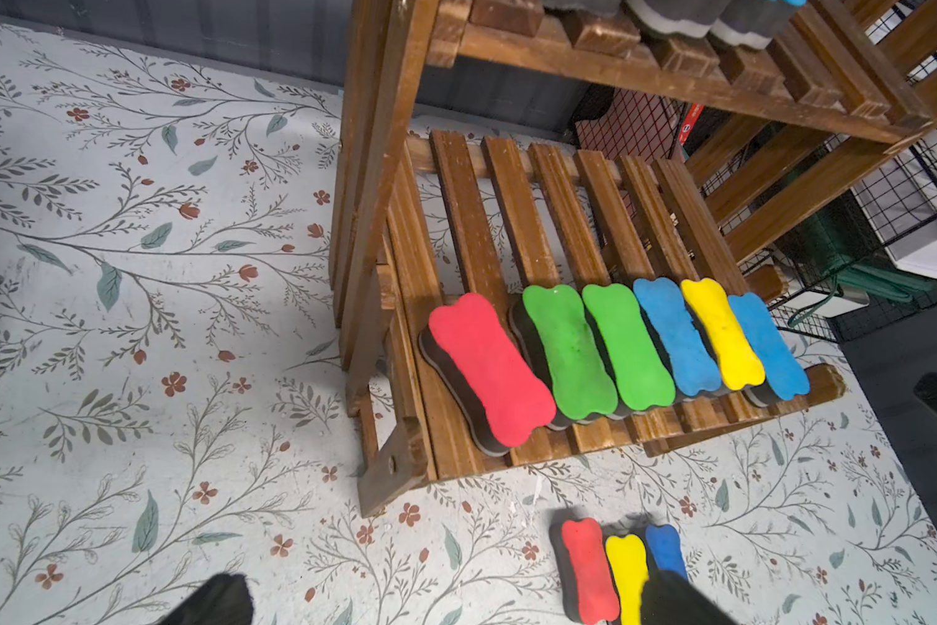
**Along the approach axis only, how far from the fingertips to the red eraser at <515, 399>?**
0.101 m forward.

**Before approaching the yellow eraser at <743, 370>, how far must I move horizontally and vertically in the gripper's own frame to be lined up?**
The alignment correction needed for the yellow eraser at <743, 370> in the end effector's frame is 0.182 m to the right and 0.032 m down.

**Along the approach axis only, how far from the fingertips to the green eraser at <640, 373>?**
0.131 m forward.

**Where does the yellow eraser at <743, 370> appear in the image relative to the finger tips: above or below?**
The yellow eraser at <743, 370> appears above the finger tips in the image.

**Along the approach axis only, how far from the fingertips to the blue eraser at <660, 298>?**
0.175 m forward.

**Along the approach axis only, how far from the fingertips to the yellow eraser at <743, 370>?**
0.156 m forward.

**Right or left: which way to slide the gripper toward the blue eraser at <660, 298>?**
Easy: right.

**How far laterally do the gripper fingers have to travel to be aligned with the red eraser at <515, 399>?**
For the red eraser at <515, 399>: 0.036 m to the right.

